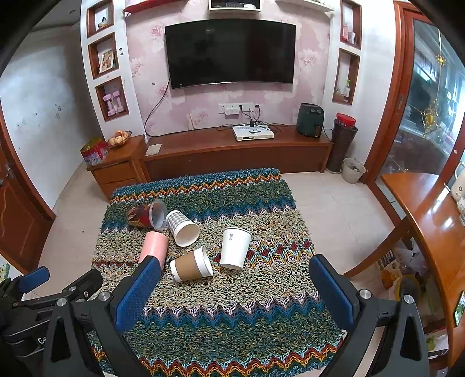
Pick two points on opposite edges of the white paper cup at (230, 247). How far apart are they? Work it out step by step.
Actual span ≈ 6.1 cm
Edge pixels: (221, 246), (248, 250)
Span in the image = √((248 - 221)² + (250 - 246)²) = 27 px
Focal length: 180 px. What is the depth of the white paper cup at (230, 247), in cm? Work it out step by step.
Depth = focal length · actual span / span in the image = 180 · 6.1 / 27 = 40.7 cm
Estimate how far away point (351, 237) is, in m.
1.200
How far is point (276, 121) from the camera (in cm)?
168.0
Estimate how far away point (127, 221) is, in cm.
47.6
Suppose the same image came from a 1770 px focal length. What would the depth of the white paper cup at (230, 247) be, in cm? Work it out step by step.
Depth = focal length · actual span / span in the image = 1770 · 6.1 / 27 = 399.9 cm
